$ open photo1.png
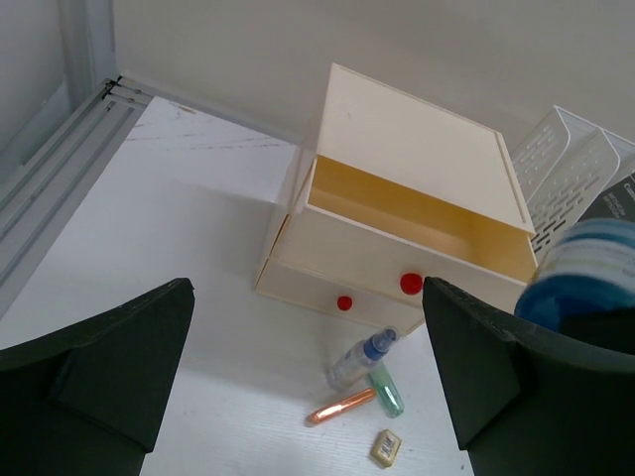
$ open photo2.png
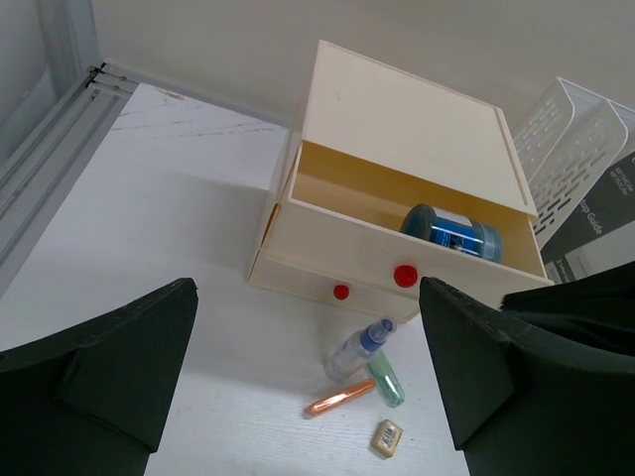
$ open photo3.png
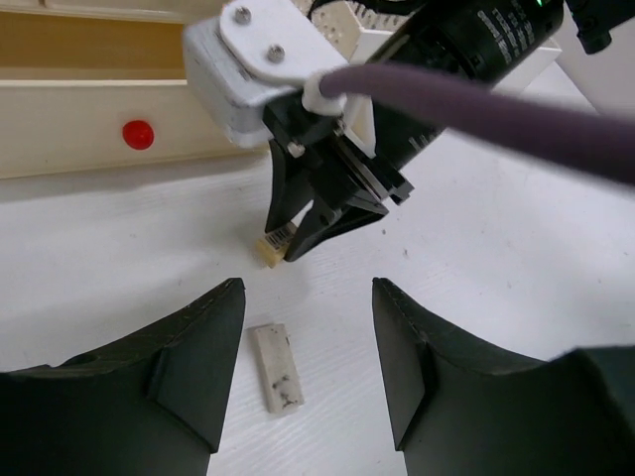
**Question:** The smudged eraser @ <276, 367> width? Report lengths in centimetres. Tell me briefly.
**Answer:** 2.3cm, roughly.

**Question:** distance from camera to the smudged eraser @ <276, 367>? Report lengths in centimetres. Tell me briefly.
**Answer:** Approximately 24.8cm.

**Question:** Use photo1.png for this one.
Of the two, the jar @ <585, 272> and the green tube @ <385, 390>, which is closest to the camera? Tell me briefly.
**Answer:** Going with the jar.

